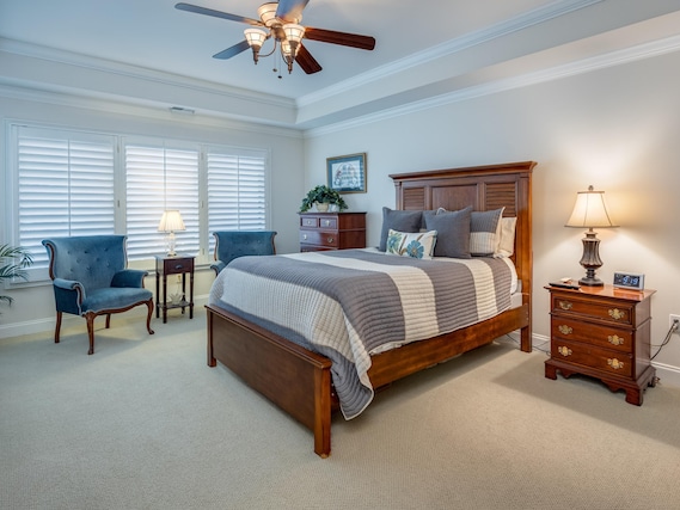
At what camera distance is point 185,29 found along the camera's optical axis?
3412 millimetres

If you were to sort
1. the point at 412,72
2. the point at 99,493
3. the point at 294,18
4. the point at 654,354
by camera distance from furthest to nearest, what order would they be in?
the point at 412,72, the point at 654,354, the point at 294,18, the point at 99,493

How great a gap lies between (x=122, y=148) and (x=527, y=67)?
4.28 m

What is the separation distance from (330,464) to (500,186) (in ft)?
9.35

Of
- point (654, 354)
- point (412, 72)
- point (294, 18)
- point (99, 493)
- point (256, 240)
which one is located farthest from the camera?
point (256, 240)

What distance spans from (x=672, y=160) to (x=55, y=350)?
5223 millimetres

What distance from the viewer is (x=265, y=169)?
6.04 m

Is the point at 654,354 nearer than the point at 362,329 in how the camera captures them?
No

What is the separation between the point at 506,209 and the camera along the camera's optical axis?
3.77 metres

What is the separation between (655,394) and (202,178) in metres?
5.10

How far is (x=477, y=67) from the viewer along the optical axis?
3.53 m

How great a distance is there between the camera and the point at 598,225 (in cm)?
301

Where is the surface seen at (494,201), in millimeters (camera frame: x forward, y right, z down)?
(3855, 1434, -500)

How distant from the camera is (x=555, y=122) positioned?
355 centimetres

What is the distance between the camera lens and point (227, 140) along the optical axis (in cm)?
561

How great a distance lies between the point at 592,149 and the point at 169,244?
4564mm

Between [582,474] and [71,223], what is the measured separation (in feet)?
16.2

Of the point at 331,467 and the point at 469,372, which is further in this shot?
the point at 469,372

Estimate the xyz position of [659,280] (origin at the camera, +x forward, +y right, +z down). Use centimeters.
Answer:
(303, 234, 18)

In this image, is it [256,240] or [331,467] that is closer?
[331,467]

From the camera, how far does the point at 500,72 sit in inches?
142

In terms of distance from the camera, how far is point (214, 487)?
6.20ft

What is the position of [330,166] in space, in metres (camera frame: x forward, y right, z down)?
(5.92, -0.14, -1.26)
